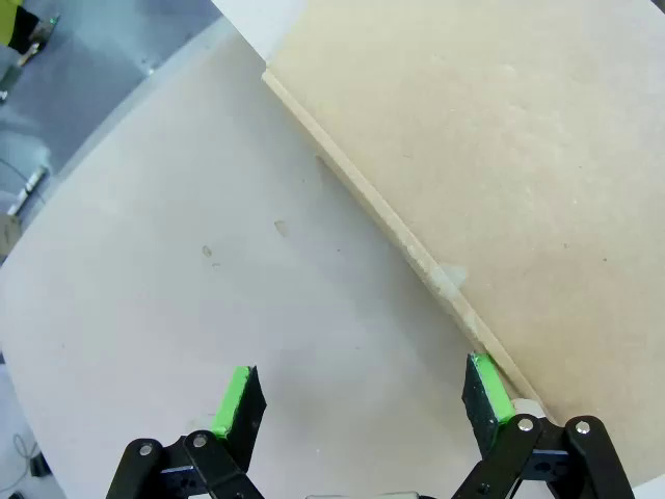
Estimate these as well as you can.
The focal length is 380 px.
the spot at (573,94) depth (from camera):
4 inches
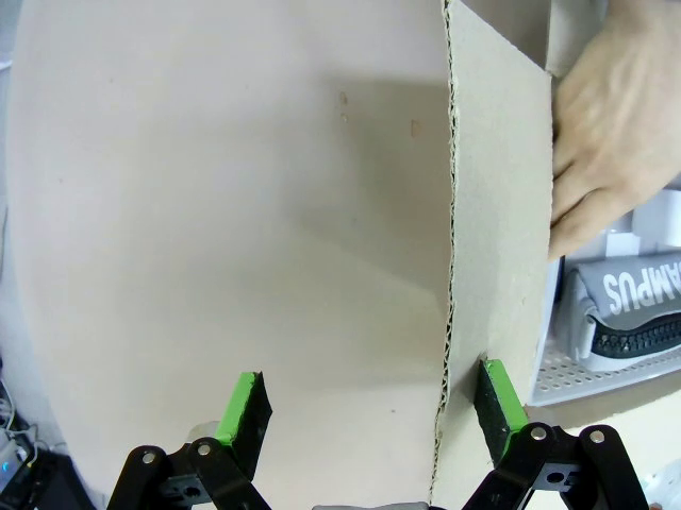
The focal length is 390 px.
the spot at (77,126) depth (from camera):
10 inches
